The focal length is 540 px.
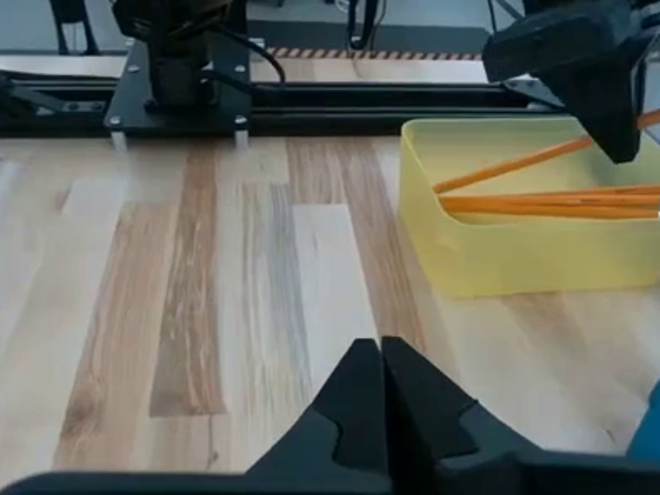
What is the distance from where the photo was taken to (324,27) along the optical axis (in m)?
3.085

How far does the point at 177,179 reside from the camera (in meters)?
0.441

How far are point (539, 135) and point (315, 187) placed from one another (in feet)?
0.578

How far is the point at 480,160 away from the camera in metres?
0.424

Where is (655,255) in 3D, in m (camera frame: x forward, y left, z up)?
(0.359, -0.212, -0.006)

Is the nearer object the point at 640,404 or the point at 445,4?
the point at 640,404

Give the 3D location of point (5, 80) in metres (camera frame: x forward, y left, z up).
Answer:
(0.447, 0.275, 0.141)

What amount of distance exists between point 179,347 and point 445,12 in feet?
11.339

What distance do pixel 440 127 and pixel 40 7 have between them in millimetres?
3233

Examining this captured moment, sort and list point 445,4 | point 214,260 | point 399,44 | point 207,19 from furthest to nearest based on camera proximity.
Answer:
1. point 445,4
2. point 399,44
3. point 207,19
4. point 214,260

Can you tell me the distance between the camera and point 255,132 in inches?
19.48

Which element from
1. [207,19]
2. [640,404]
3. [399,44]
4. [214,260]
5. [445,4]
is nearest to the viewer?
[640,404]

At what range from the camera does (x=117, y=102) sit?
0.475 meters

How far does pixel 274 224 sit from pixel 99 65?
12.59 inches

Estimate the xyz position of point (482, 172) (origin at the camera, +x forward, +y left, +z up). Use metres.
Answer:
(0.418, -0.115, 0.057)

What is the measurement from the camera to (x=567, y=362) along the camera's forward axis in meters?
0.326

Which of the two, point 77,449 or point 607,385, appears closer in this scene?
point 77,449

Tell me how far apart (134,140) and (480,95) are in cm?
34.1

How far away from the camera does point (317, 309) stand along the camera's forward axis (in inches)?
13.51

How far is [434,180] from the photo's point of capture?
42.0 centimetres

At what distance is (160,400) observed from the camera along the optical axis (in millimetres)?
283

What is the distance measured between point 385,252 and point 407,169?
61mm

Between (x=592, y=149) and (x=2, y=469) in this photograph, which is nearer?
(x=2, y=469)
